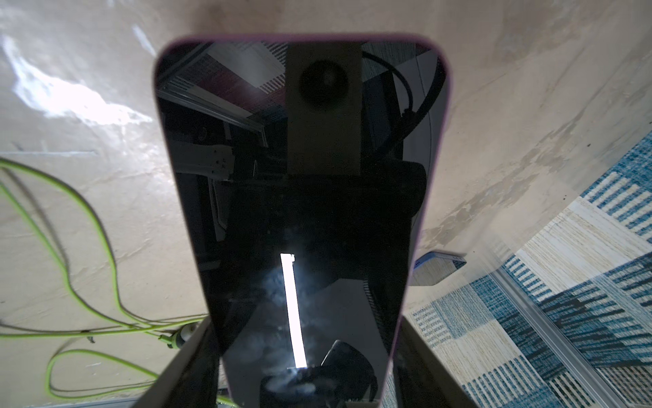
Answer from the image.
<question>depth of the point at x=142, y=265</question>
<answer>12.2 centimeters</answer>
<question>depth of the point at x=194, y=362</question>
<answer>7.1 centimeters</answer>
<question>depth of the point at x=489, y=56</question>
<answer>10.9 centimeters</answer>
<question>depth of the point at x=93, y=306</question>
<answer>13.1 centimeters</answer>
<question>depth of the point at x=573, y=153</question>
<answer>23.1 centimeters</answer>
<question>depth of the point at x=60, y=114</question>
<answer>6.7 centimeters</answer>
